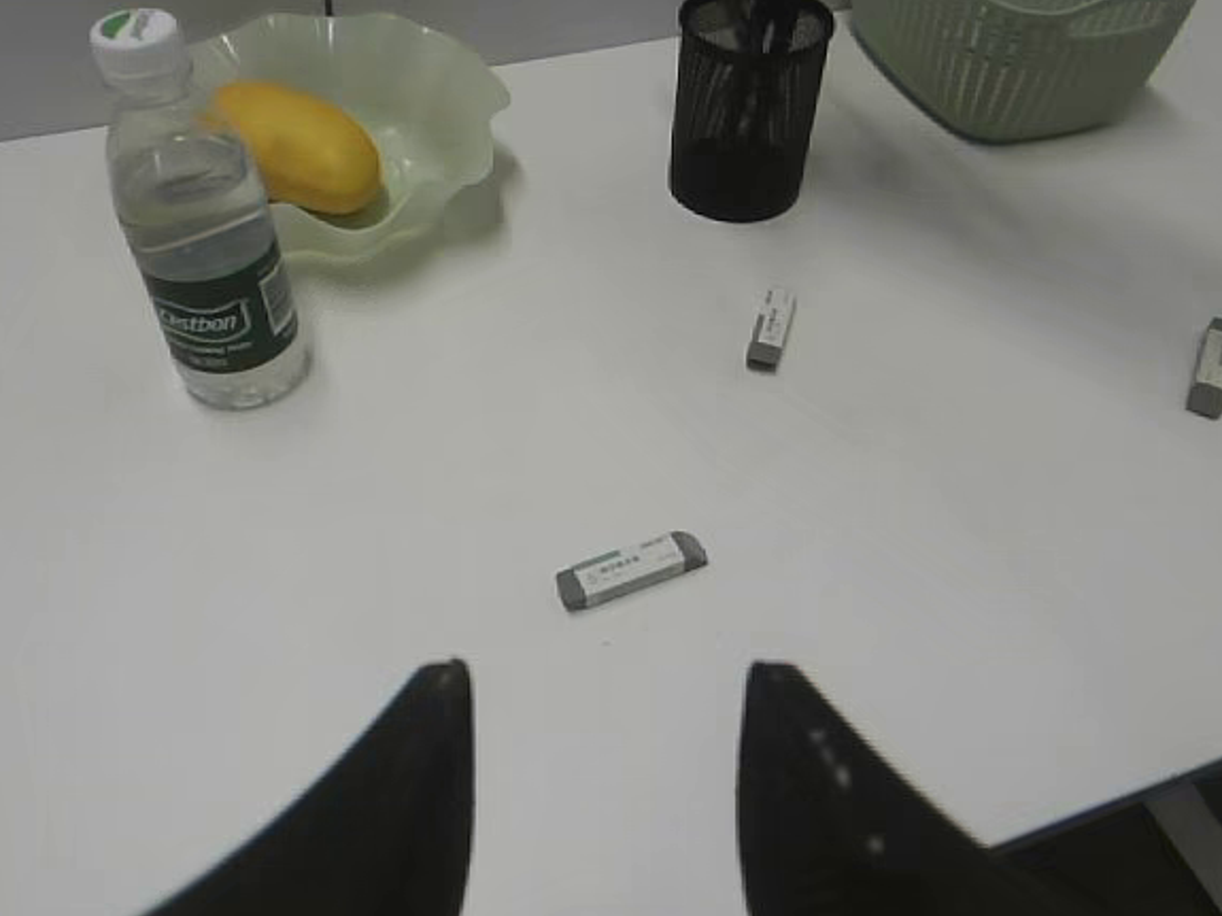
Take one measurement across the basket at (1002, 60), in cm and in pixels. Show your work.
Physical size ~ 17.9 cm
Edge pixels: (878, 63), (1157, 63)
Size in the image = 1157 - 878 = 279 px
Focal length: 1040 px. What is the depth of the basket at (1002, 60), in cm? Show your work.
Depth = focal length * physical size / size in the image = 1040 * 17.9 / 279 = 66.7 cm
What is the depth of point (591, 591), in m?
0.432
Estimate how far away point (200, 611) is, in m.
0.420
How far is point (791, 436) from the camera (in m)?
0.508
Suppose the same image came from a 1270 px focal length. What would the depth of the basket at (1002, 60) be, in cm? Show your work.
Depth = focal length * physical size / size in the image = 1270 * 17.9 / 279 = 81.5 cm
